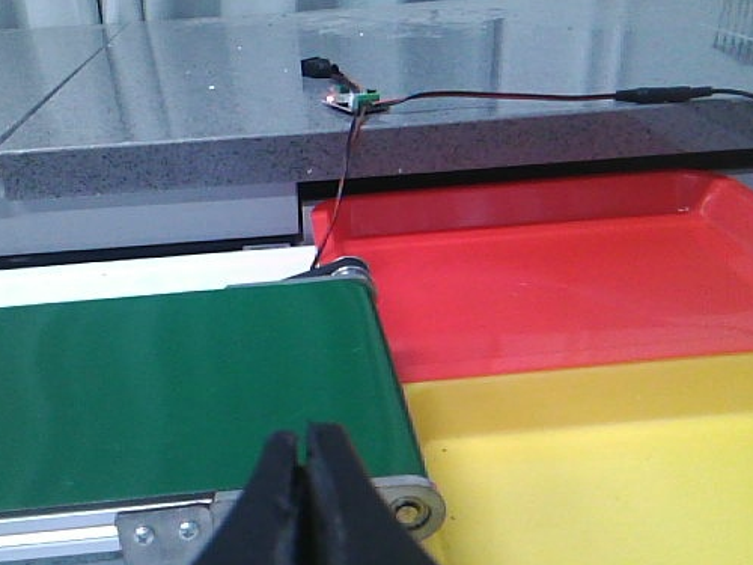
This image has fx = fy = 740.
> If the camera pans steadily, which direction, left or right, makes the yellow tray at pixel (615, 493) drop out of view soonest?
Left.
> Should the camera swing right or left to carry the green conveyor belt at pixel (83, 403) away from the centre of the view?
Right.
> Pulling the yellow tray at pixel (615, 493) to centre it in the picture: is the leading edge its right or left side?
Left.
